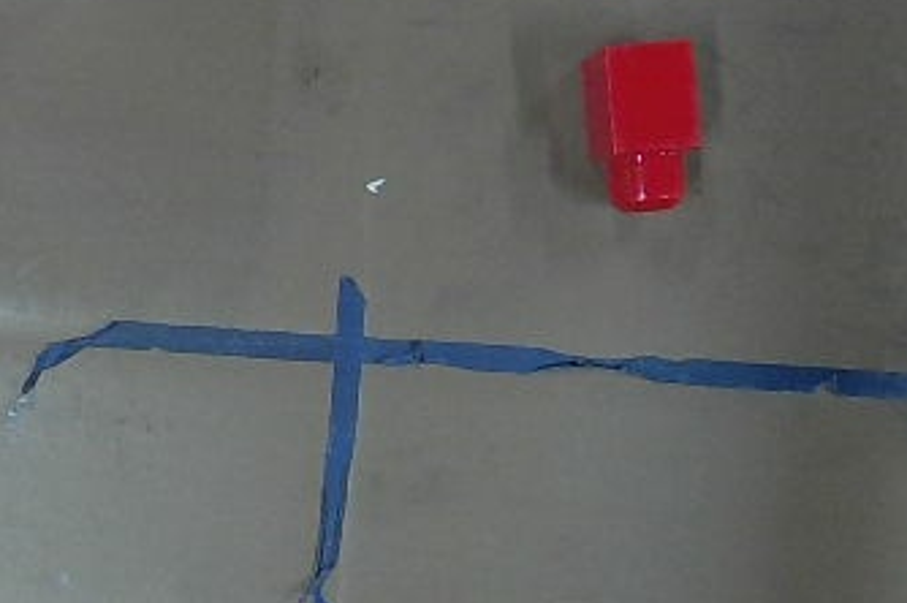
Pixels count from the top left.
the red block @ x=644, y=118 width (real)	38 millimeters.
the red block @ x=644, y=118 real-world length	58 millimeters.
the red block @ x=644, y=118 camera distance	427 millimeters.
